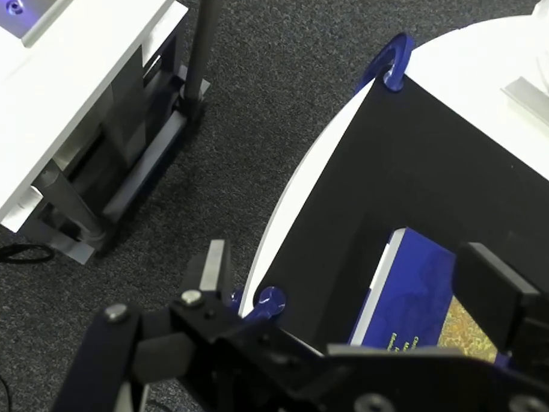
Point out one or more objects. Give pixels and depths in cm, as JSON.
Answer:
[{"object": "book", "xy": [410, 284], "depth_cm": 46.8}]

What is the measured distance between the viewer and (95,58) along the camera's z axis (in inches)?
16.74

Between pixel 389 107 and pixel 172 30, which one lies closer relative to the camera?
pixel 389 107

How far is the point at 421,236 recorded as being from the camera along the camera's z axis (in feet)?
1.590

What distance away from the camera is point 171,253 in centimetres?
115.1

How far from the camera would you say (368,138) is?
53.0 centimetres

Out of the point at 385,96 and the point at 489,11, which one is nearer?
the point at 385,96

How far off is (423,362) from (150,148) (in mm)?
1099

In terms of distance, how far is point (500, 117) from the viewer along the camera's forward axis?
1.965 ft

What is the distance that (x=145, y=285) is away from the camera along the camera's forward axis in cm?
111.8

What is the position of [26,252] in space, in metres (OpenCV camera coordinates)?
(-0.640, 0.121, 1.039)

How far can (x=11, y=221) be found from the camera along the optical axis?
0.760 metres

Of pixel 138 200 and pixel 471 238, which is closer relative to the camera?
pixel 471 238

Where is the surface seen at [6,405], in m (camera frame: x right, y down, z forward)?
(-0.654, 0.485, 0.981)

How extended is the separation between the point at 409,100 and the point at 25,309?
1024 mm

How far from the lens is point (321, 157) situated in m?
0.509

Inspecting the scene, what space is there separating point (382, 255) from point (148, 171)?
768 mm

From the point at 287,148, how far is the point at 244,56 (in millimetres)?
330
